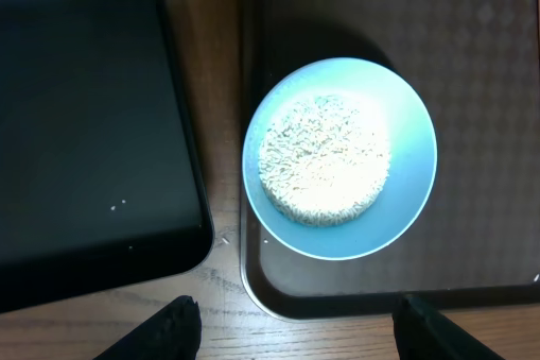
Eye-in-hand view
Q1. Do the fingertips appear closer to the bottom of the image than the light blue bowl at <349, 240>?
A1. Yes.

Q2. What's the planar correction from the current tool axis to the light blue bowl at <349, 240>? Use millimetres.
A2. 38 mm to the right, 62 mm down.

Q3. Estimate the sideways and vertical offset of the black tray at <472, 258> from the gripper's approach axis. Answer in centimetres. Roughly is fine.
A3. 15 cm to the right, 11 cm down.

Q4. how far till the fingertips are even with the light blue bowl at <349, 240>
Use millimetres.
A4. About 127 mm.

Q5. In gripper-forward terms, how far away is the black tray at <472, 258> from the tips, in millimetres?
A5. About 166 mm.

